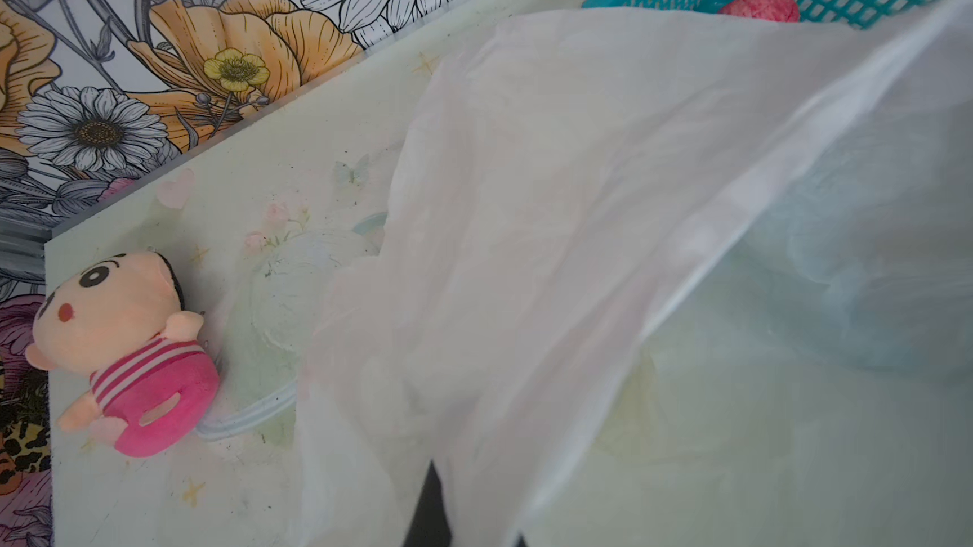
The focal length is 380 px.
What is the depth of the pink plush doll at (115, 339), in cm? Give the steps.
True span ≈ 16.6 cm
Edges: (83, 271), (166, 447)
Apparent span = √((166 - 83)² + (447 - 271)²) = 195 px
Depth = focal length × true span / apparent span = 380 × 16.6 / 195 = 32.3 cm
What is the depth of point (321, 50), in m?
0.47
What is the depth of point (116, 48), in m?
0.37
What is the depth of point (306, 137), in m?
0.45
